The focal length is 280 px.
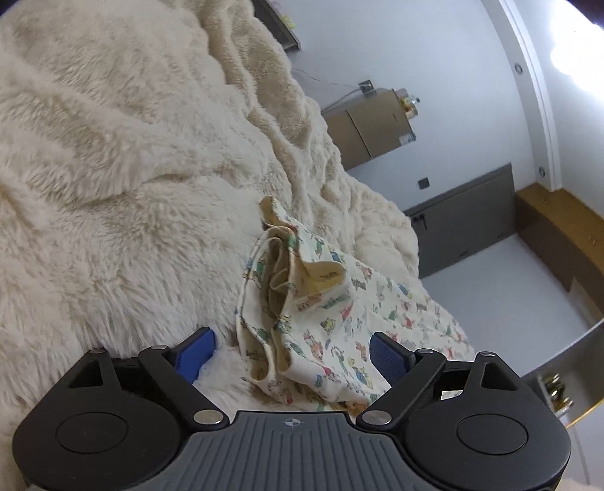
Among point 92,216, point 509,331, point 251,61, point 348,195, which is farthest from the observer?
point 509,331

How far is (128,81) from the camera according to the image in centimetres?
12.9

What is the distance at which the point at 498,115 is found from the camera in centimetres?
175.1

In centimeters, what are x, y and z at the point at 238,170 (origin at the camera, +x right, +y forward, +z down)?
(-5.4, 25.9, -9.5)

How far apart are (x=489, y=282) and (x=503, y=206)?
79.4 centimetres

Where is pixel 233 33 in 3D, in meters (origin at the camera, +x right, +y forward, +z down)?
(-0.107, 0.365, -0.417)

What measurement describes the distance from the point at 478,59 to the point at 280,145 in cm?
246.6

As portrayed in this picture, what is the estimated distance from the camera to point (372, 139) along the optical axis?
1.636 meters

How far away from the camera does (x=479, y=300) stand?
7.379ft

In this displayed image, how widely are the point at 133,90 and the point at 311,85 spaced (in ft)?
6.807

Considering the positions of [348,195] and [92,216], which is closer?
[92,216]

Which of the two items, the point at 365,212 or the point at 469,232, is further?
the point at 469,232

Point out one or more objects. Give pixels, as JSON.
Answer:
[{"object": "trousers", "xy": [340, 339]}]

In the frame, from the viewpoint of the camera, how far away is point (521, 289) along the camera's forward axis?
2021 mm

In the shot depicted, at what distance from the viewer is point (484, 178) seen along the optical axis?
2.114 metres

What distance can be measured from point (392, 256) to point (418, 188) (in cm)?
193.5

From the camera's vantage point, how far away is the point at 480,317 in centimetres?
213.4
